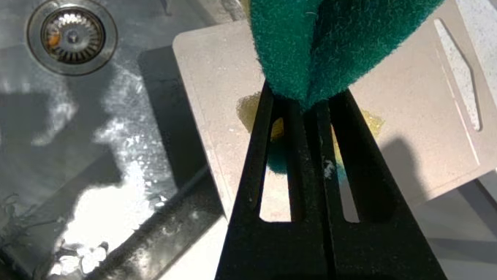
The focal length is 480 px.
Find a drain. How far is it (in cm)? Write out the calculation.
Location: (71, 28)
Opposite edges: (28, 34), (116, 34)
Apparent size = 116 - 28 = 88 px
Physical size ≈ 11.3 cm
Distance = focal length * physical size / apparent size = 480 * 11.3 / 88 = 61.6 cm
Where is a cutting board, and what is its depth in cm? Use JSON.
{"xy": [441, 139], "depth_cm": 56.6}
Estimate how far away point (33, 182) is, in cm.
58.5
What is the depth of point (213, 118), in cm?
45.1
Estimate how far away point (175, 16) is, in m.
0.698
